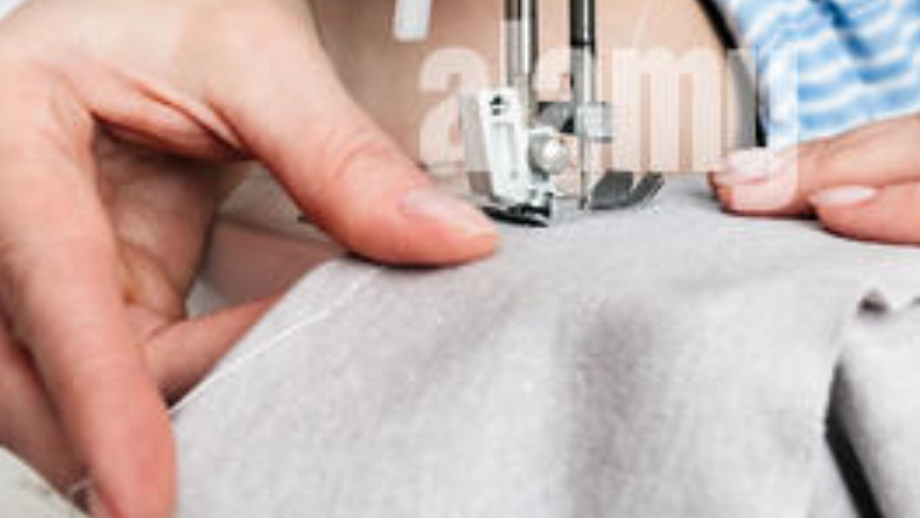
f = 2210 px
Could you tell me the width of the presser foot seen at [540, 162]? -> around 22 millimeters
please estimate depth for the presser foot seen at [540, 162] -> around 381 millimeters
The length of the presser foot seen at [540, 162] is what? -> around 34 millimeters
